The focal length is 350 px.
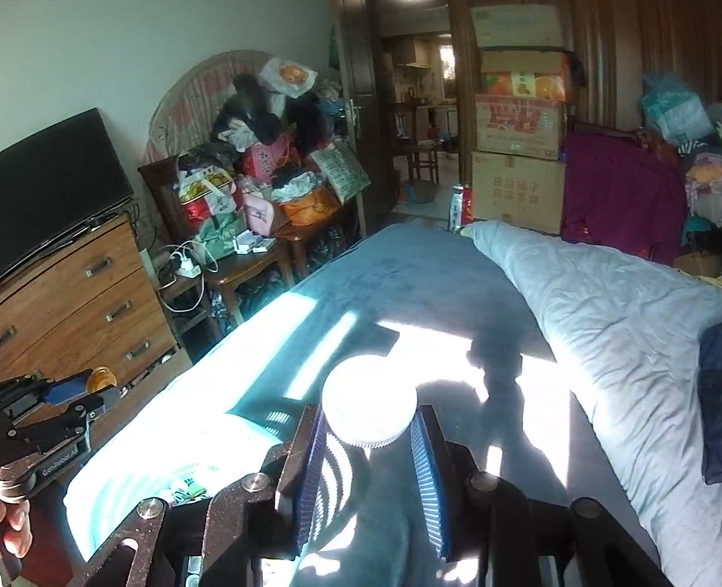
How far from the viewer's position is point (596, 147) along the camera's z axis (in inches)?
46.19

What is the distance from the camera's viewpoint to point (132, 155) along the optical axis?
1.291 meters

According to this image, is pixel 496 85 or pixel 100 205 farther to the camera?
pixel 496 85

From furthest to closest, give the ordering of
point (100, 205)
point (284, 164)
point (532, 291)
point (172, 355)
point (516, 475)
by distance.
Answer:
1. point (284, 164)
2. point (172, 355)
3. point (100, 205)
4. point (532, 291)
5. point (516, 475)

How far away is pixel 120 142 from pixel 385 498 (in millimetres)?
1694

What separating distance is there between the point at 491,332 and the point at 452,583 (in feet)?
1.830

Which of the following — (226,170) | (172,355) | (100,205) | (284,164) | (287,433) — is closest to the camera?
(287,433)

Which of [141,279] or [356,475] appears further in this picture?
[141,279]

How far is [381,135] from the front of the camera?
254.9 centimetres

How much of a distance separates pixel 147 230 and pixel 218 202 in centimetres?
36.7

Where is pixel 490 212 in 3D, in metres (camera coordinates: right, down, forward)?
(0.586, -0.377, 1.512)

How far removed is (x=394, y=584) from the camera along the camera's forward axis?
0.345 meters

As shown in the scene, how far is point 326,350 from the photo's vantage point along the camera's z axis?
0.779 m

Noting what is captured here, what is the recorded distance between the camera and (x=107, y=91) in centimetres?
108.7

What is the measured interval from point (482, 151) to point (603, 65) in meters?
0.868

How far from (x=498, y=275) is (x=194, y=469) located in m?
0.908

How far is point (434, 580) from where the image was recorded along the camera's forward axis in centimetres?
34.7

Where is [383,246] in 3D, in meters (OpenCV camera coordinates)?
(0.079, -0.163, 1.213)

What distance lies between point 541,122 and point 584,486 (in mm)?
1403

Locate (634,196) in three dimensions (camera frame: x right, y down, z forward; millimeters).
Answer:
(1087, -420, 1068)

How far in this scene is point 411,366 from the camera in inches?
28.05

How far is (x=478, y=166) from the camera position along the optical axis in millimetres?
1464
